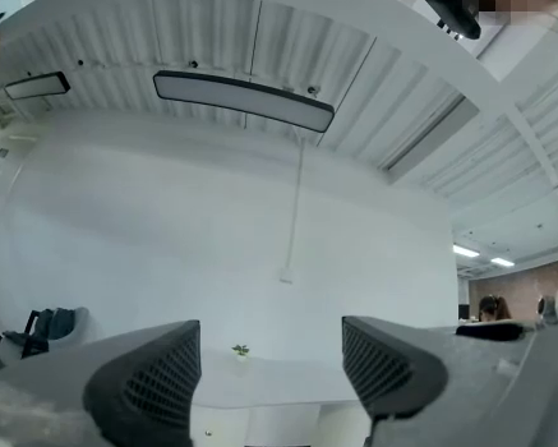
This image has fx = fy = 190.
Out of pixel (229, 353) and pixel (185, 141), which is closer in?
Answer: Pixel (229, 353).
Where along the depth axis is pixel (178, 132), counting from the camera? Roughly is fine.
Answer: 5 ft.
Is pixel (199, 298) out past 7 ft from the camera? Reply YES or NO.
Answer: NO.
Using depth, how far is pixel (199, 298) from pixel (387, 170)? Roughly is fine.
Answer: 7 ft.
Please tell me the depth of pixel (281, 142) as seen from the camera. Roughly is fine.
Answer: 6 ft.
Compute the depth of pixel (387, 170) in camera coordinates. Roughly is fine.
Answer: 6 ft.
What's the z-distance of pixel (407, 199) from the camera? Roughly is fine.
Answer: 6 ft.
